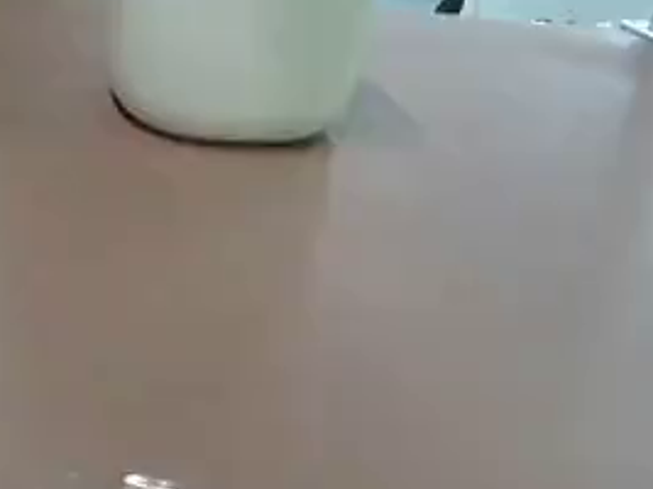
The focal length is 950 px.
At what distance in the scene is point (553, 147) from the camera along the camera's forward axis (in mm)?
557

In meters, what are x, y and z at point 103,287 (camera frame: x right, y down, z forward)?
(-0.078, 0.015, 0.327)

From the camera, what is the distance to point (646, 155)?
57.1 centimetres

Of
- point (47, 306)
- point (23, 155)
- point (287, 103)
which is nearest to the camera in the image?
point (47, 306)

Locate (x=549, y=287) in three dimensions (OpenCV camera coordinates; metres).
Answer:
(0.086, 0.018, 0.393)

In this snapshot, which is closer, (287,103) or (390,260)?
(390,260)

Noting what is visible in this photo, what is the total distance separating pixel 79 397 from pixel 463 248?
19.7cm

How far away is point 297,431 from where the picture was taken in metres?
0.275

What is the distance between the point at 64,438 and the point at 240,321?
90 millimetres

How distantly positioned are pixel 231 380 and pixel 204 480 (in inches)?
1.95

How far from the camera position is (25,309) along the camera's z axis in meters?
0.306

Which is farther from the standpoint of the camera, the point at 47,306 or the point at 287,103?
the point at 287,103

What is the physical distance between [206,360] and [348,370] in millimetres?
46

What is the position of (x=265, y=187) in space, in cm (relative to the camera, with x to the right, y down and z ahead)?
(-2.9, -2.6, 43.6)

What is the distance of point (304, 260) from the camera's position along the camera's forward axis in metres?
0.376

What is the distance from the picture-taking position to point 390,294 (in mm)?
363

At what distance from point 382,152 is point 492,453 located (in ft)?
0.803

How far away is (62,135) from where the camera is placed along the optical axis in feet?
1.476

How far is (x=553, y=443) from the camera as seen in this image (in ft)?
0.967

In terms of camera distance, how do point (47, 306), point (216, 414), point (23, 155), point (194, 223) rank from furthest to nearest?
point (23, 155)
point (194, 223)
point (47, 306)
point (216, 414)

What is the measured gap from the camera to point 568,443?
296mm

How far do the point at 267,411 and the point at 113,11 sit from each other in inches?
10.53

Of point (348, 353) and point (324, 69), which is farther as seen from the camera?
point (324, 69)
